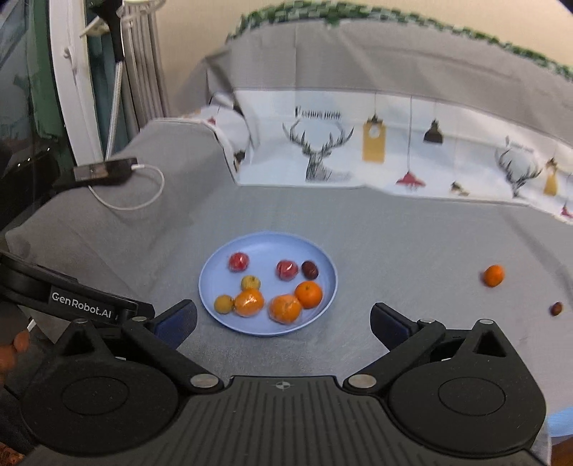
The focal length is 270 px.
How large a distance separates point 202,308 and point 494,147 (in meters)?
0.803

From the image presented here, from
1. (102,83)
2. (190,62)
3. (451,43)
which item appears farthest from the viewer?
(190,62)

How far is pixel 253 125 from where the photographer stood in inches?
26.51

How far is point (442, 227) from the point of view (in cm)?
48.6

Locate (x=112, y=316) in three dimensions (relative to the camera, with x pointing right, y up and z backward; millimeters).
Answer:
(-111, -49, -142)

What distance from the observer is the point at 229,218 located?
0.535m

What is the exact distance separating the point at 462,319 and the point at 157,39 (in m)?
1.321

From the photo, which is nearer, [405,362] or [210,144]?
[405,362]

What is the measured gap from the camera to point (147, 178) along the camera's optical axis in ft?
1.296

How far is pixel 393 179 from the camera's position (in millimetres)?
637

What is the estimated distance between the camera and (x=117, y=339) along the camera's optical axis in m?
0.075

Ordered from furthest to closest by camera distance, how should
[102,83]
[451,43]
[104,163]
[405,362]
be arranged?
[102,83] → [451,43] → [104,163] → [405,362]

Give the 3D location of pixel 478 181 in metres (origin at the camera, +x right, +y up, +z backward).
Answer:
(0.542, 0.165, -0.591)

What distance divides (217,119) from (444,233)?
23.20 inches

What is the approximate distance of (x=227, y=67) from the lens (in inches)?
25.59

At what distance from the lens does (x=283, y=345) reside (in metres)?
0.316

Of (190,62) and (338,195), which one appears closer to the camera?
(338,195)

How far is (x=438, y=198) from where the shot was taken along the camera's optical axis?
56.9 centimetres

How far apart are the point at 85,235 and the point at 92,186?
10.0 cm

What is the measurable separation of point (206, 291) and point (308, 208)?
0.289 meters

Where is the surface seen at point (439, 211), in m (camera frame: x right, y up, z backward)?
(0.349, 0.066, -0.529)

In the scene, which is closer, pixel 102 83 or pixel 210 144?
pixel 210 144

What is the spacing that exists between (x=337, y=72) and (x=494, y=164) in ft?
1.669
